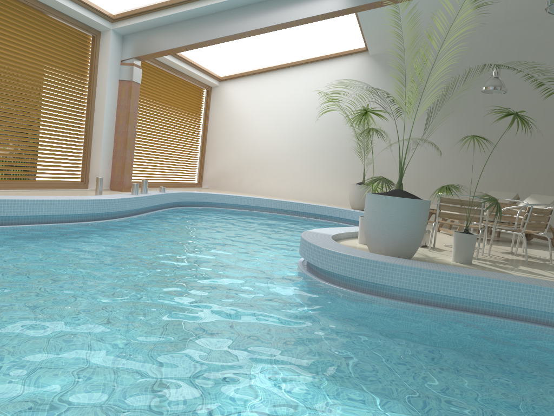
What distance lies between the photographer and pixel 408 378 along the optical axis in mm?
2577

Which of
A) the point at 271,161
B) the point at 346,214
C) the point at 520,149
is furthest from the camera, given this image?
the point at 271,161

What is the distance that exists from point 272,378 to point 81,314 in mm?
1365

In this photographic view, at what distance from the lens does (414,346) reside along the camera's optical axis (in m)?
3.10

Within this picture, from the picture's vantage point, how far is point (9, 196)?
19.6ft

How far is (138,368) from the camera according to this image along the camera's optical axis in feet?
7.68

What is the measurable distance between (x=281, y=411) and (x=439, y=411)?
76 cm

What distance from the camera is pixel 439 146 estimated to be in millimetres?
12664

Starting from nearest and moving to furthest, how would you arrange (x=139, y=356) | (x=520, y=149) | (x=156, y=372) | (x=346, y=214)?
(x=156, y=372) → (x=139, y=356) → (x=346, y=214) → (x=520, y=149)

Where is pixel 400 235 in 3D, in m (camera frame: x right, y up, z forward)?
(1.20, -0.27, 4.69)

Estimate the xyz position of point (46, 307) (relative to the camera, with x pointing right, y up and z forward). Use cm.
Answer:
(-147, -63, 305)

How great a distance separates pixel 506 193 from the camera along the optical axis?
1025cm

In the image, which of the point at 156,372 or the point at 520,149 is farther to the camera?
the point at 520,149

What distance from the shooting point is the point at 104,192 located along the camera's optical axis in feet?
29.5

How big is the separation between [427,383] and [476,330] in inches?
51.3

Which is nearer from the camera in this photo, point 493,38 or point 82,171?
point 82,171

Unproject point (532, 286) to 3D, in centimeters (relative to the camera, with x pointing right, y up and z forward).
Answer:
(210, -65, 395)

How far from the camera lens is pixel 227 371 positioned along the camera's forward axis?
2.41m

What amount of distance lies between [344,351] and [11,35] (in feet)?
24.4

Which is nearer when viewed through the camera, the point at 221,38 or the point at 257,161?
the point at 221,38

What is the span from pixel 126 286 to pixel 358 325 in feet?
5.94

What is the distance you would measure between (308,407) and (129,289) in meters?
2.01

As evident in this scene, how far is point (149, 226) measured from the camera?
706 cm
